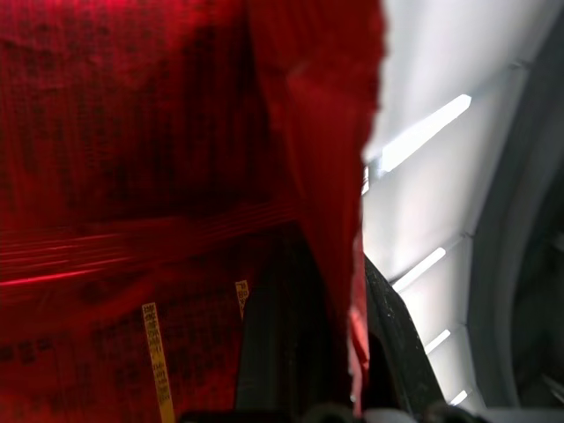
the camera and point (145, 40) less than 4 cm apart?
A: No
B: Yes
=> A
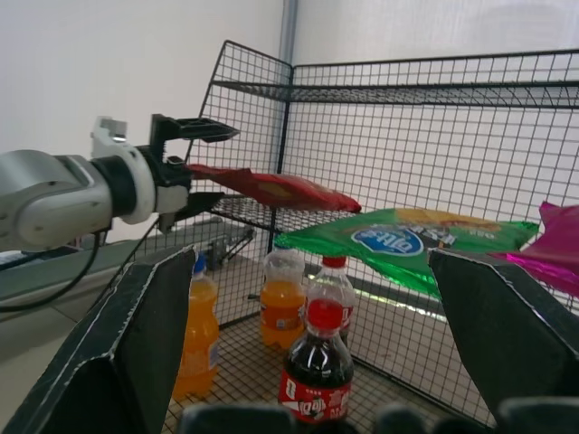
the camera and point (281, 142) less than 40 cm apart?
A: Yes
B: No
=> B
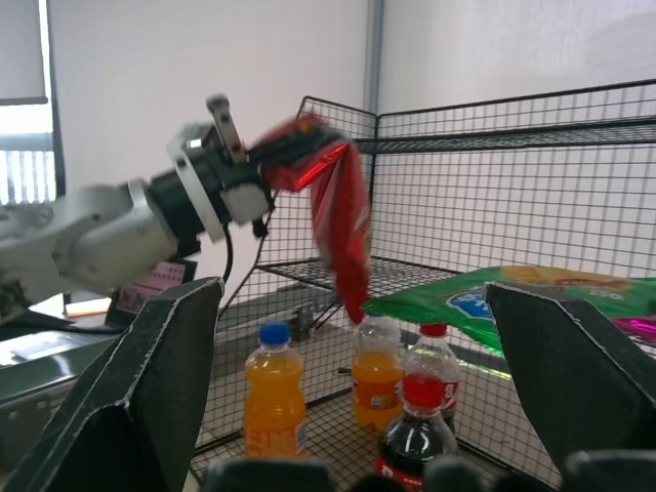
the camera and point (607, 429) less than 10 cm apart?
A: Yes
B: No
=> A
